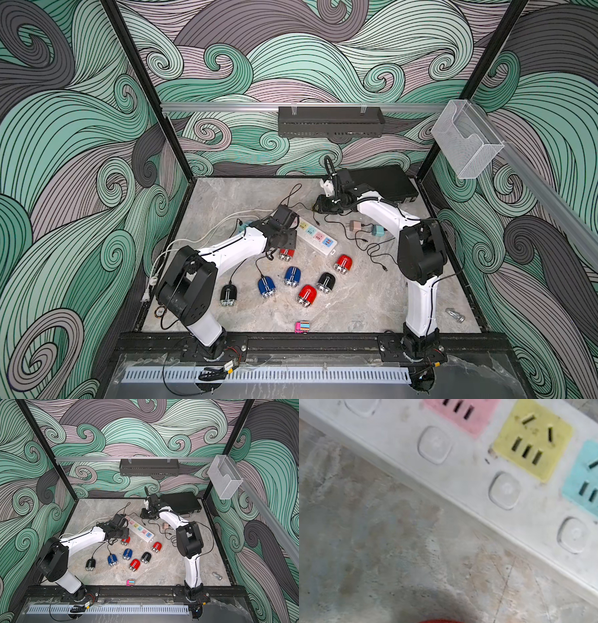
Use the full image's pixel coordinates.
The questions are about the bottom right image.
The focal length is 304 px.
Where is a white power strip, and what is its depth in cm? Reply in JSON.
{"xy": [488, 526], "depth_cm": 15.7}
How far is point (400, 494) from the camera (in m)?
0.179
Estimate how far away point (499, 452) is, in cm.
15.9
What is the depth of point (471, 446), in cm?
15.7
